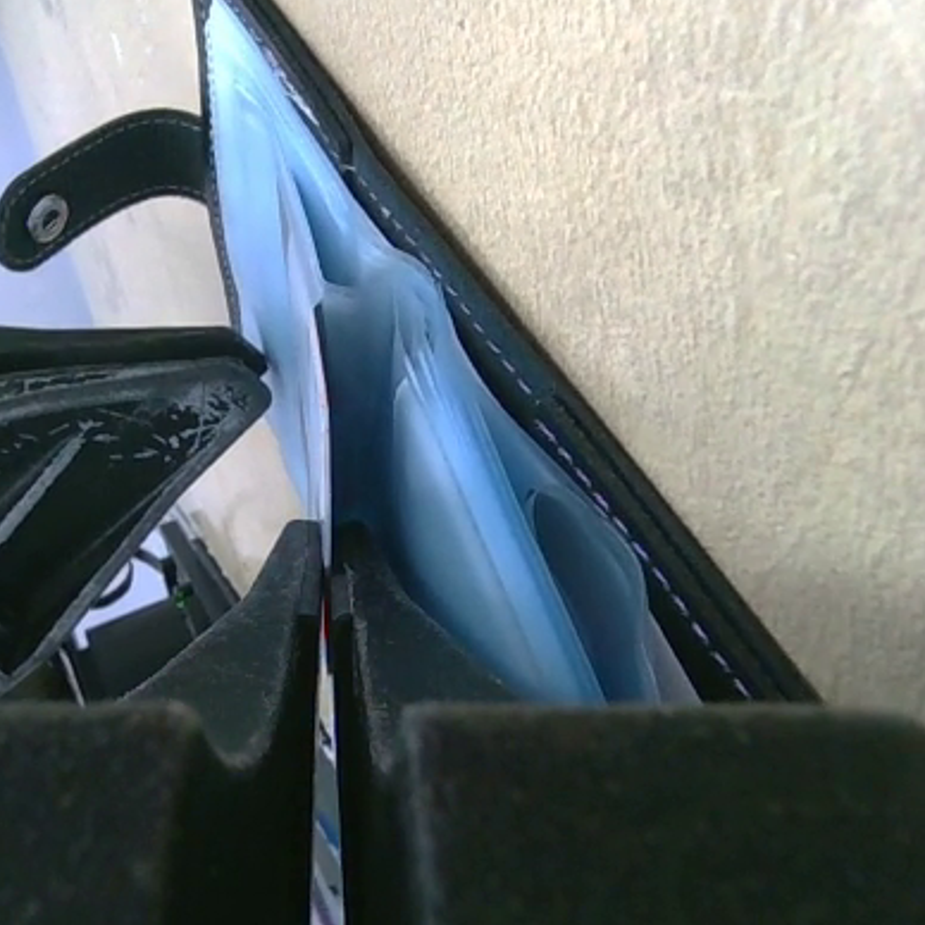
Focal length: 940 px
> Operator check: the card holder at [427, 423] left or right of TCP?
(1) left
(2) right
2
